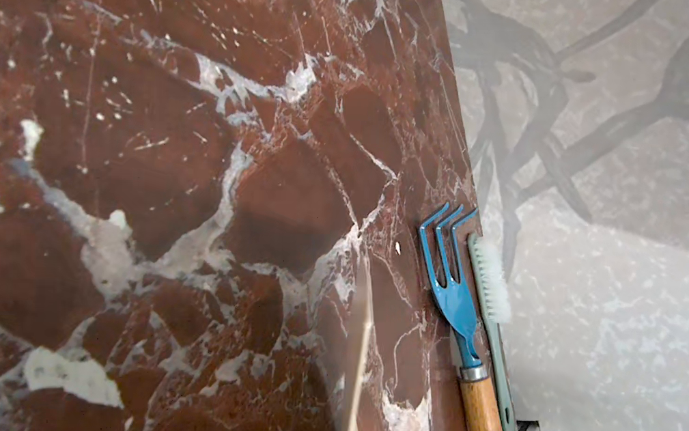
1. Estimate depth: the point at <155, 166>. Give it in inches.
About 5.9 inches.
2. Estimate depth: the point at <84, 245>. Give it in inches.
About 4.9 inches.
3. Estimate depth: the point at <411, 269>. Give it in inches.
About 12.0 inches.
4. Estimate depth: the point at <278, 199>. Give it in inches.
About 7.9 inches.
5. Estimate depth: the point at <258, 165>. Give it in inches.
About 7.6 inches.
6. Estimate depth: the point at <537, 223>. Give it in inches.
About 20.0 inches.
